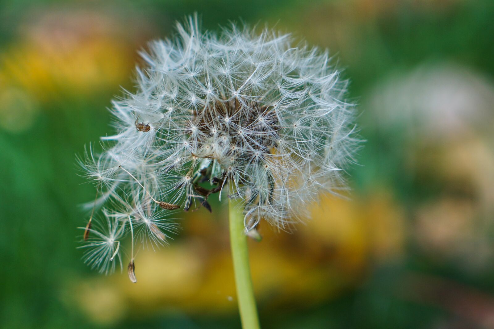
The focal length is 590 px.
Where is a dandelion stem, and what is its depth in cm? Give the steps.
Pixel: (242, 267)
Edge pixels: (233, 200), (250, 328)
Size in the image = √((250 - 233)² + (328 - 200)²) = 129 px
True size ≈ 1.9 cm
Depth = focal length · true size / size in the image = 590 · 1.9 / 129 = 8.7 cm
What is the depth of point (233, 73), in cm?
9.9
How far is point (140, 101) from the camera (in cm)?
9.7
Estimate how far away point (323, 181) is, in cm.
10.2
